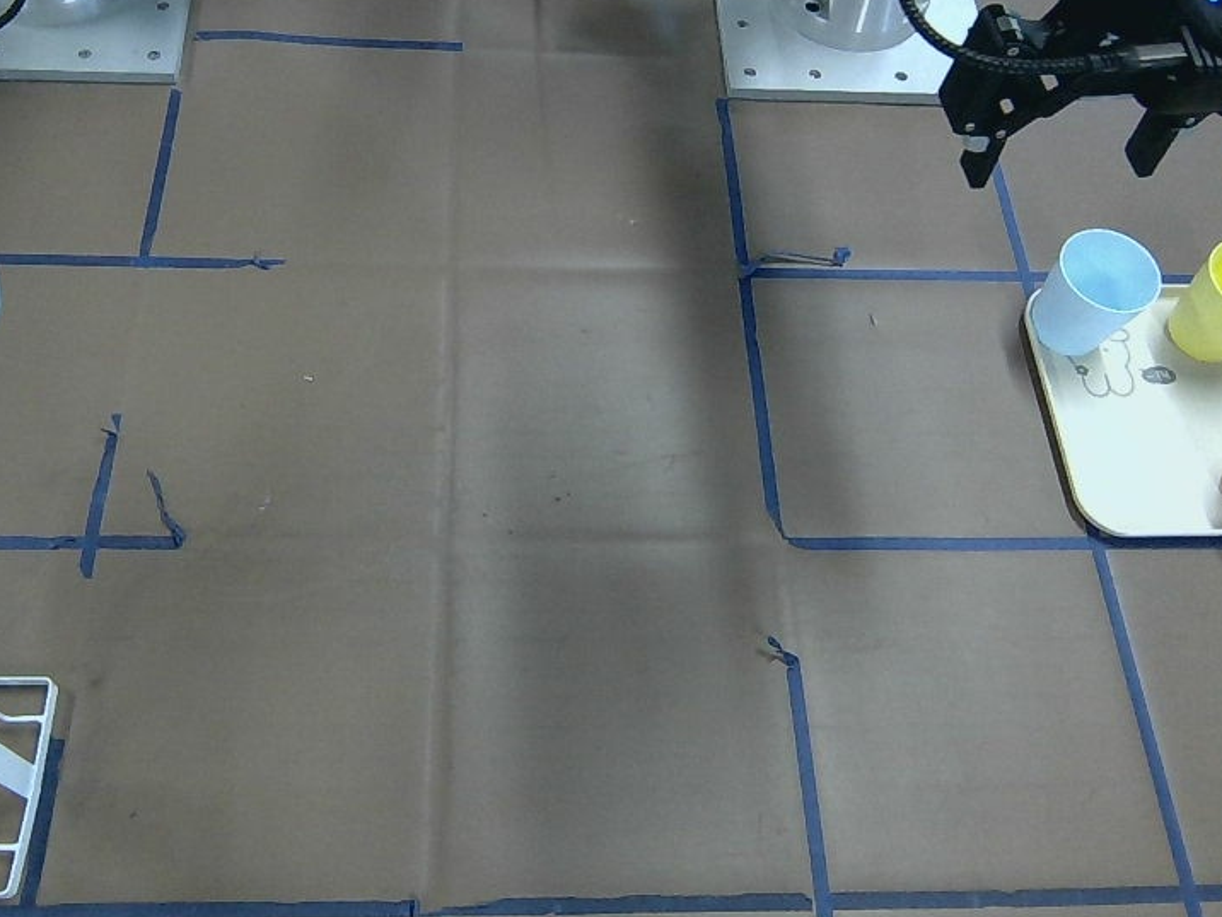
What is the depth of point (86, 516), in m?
0.85
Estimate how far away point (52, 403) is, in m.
0.90
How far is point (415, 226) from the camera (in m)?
0.99
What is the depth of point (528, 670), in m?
0.81
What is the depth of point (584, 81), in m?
1.08
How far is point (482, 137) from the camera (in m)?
1.04
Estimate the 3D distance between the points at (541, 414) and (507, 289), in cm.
11.4
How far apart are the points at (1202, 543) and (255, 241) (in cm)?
76.7
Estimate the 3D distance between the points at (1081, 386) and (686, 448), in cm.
32.4
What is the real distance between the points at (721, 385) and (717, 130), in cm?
25.3
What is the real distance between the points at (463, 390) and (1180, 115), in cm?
51.8
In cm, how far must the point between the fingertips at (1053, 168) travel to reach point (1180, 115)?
6.4
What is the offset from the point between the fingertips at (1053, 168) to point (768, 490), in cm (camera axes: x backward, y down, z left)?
-25.6, 19.8, 10.3
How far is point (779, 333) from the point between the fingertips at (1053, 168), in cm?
34.0
